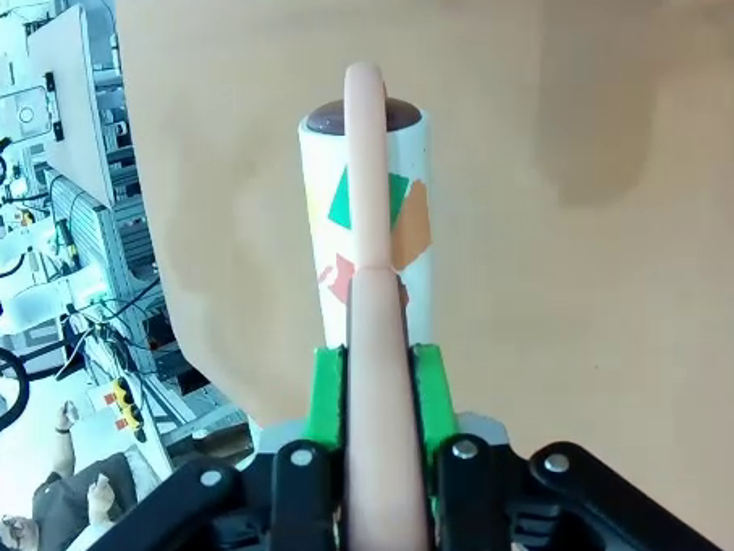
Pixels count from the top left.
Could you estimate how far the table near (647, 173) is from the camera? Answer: 25.1 cm.
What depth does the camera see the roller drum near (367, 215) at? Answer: 17.1 cm.
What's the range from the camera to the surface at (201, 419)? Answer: 221.2 cm.
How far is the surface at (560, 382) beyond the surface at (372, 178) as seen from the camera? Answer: 16.6 cm.
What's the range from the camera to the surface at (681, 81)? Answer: 22.2 cm.
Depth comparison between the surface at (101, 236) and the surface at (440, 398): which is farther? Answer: The surface at (101, 236).
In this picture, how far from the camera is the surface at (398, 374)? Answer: 13.8 cm.
